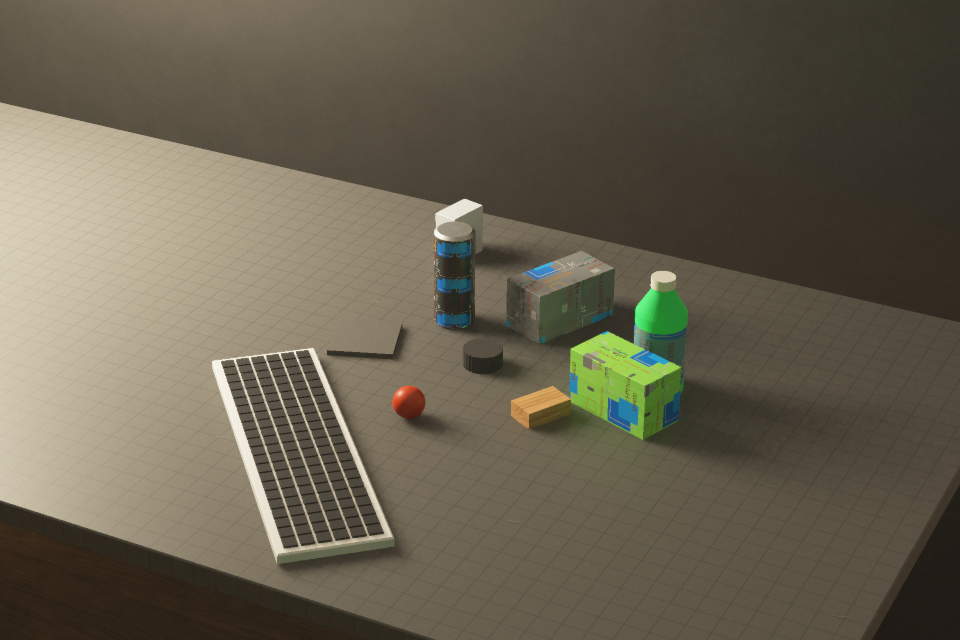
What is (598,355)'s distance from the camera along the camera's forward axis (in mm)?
2556

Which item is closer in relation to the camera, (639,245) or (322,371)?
(322,371)

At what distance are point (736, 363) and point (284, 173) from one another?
0.830 meters

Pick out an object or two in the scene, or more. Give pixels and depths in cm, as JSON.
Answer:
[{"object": "box", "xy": [625, 384], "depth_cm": 252.0}, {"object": "cap", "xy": [482, 356], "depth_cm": 265.6}]

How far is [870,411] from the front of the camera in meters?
2.593

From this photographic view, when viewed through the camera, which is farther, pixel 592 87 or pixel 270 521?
pixel 592 87

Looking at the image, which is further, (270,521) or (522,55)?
(522,55)

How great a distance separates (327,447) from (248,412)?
126 millimetres

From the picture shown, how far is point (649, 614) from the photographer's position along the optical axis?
2.231 meters

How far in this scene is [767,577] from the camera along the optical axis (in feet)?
7.515

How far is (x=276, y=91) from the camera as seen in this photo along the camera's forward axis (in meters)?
3.397

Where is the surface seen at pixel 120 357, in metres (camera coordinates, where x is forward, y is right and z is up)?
(2.693, -0.454, -0.047)

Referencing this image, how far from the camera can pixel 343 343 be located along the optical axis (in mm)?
2714

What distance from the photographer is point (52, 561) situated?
153.64 inches

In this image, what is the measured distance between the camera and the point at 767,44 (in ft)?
9.740

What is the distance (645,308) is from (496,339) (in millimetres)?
249

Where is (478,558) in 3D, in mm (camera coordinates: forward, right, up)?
(2317, -2, -259)

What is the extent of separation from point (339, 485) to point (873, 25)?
1.022m
